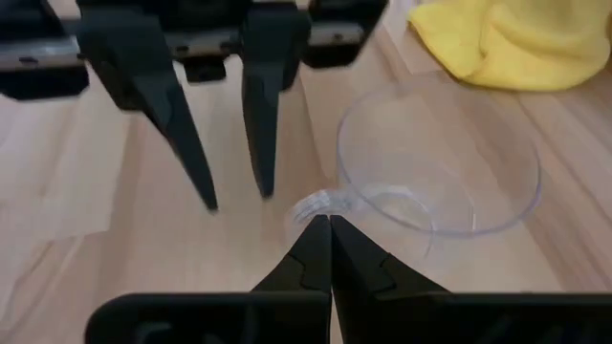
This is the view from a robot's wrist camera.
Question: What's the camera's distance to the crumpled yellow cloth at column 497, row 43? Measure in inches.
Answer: Looks like 10.5 in.

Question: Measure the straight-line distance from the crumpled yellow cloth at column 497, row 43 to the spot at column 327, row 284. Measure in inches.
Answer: About 11.6 in apart.

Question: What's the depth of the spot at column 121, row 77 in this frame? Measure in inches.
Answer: 5.1 in or so.

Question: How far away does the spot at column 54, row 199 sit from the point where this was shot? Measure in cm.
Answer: It's about 20.2 cm away.

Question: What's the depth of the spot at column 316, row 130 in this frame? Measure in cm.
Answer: Somewhere near 23.0 cm.

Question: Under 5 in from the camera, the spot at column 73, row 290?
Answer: no

